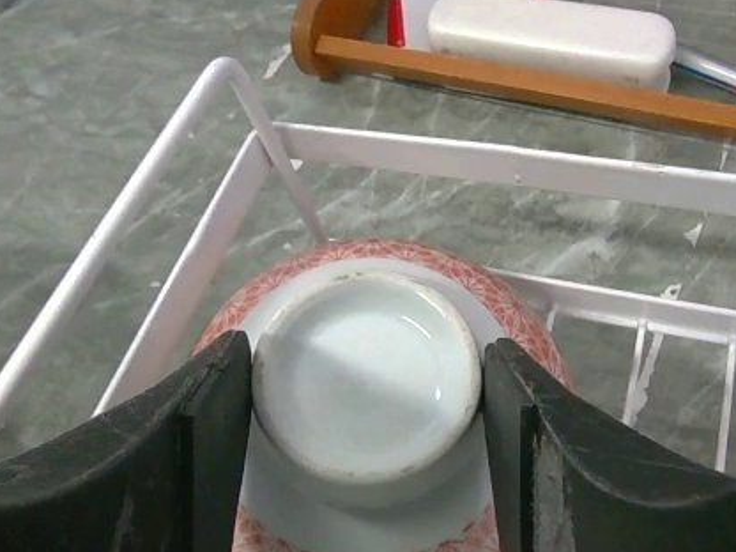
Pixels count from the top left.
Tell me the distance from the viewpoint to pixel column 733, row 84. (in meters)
0.282 m.
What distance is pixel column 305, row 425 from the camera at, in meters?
Depth: 0.144 m.
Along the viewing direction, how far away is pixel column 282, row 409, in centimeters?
Maybe 14.6 cm.
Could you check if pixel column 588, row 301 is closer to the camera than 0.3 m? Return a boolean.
True
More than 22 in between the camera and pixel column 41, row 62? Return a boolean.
False
